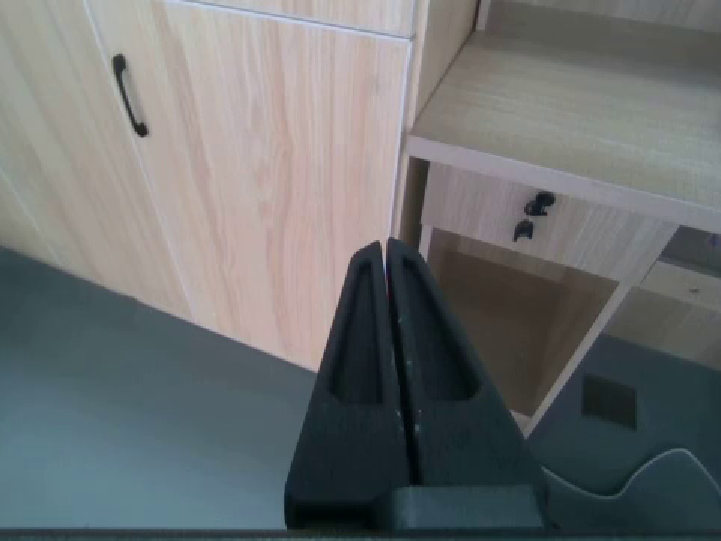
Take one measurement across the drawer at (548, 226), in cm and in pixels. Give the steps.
Real size ≈ 26.5 cm
Edges: (426, 194), (658, 255)
Size in pixels = √((658 − 426)² + (255 − 194)²) = 240 px
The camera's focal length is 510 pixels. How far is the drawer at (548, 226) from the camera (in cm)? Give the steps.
Distance from the camera = focal length × real size ÷ size in pixels = 510 × 26.5 ÷ 240 = 56.3 cm
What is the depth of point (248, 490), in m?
0.93
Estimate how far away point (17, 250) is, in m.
1.17
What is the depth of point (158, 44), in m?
0.60
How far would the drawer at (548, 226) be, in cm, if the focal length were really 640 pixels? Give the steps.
Distance from the camera = focal length × real size ÷ size in pixels = 640 × 26.5 ÷ 240 = 70.7 cm
